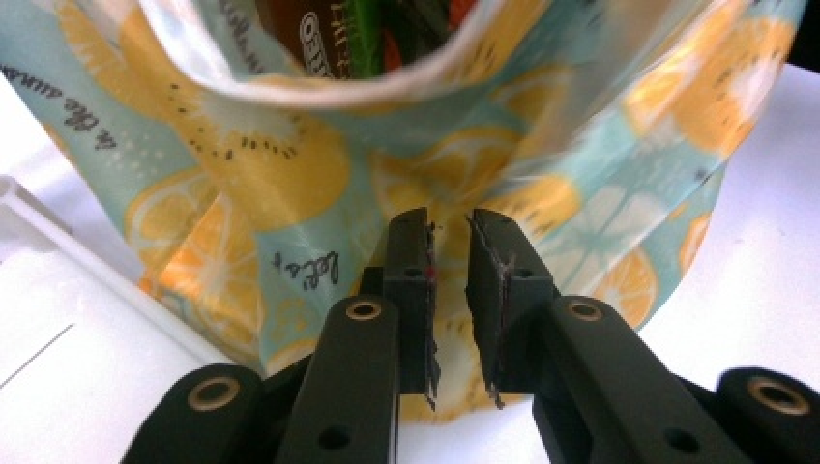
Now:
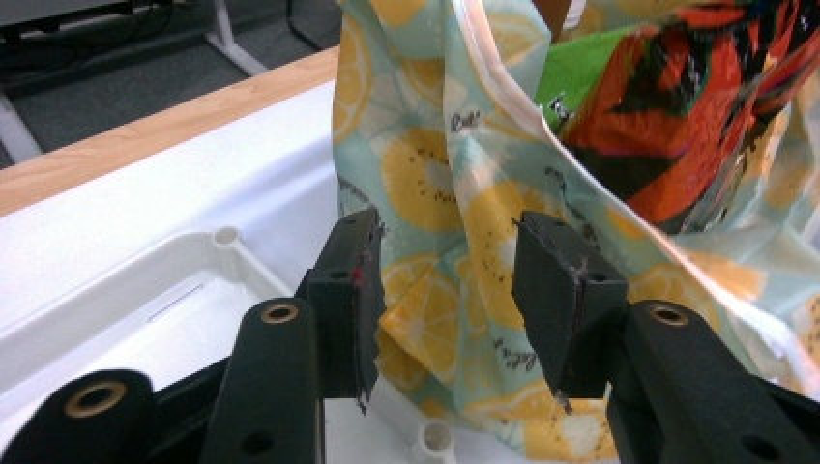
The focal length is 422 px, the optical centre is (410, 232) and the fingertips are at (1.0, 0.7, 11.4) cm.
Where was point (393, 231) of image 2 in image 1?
[134, 137]
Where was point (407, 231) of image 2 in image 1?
[157, 134]
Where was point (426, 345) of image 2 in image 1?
[234, 294]
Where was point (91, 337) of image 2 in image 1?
out of view
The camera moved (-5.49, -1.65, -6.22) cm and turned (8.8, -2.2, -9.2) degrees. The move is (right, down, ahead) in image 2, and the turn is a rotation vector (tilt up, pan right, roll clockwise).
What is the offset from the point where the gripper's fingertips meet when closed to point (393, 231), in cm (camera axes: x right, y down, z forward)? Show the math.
Match in image 1: (134, 137)
Lens distortion: small
Without the rotation = (134, 137) rotated by (-8.8, 2.2, 9.2) degrees = (177, 165)
Shift in x = 177 - 393 = -216 px
Pixels from centre = 177 - 410 = -233 px
Depth = (focal length × move right - pixels from centre × move ahead) / shift = (422 × (-5.49) - (-233) × (-6.22)) / (-216) = (-2316.78 - 1449.26) / (-216) = -3766.04 / (-216) = 17.4 cm
Right of the camera = (x - centre x) × depth / focal length = (393 - 410) × 17.4 / 422 = -0.7 cm
Down from the camera = (y - centre y) × depth / focal length = (231 - 232) × 17.4 / 422 = 0.0 cm
From the fingertips = (right, down, depth) - fingertips = (-0.7, 0.0, 17.4) - (1.0, 0.7, 11.4) = (-1.7, -0.7, 6.0) cm
Between the fingers? no
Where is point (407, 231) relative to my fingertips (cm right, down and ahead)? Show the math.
Match in image 1: (157, 134)
Lens distortion: small
Without the rotation = (157, 134) rotated by (-8.8, 2.2, 9.2) degrees = (198, 166)
Shift in x = 198 - 407 = -209 px
Pixels from centre = 198 - 410 = -212 px
Depth = (focal length × move right - pixels from centre × move ahead) / shift = (422 × (-5.49) - (-212) × (-6.22)) / (-209) = (-2316.78 - 1318.64) / (-209) = -3635.42 / (-209) = 17.4 cm
Right of the camera = (x - centre x) × depth / focal length = (407 - 410) × 17.4 / 422 = -0.1 cm
Down from the camera = (y - centre y) × depth / focal length = (231 - 232) × 17.4 / 422 = 0.0 cm
From the fingertips = (right, down, depth) - fingertips = (-0.1, 0.0, 17.4) - (1.0, 0.7, 11.4) = (-1.1, -0.7, 6.0) cm
Between the fingers? no
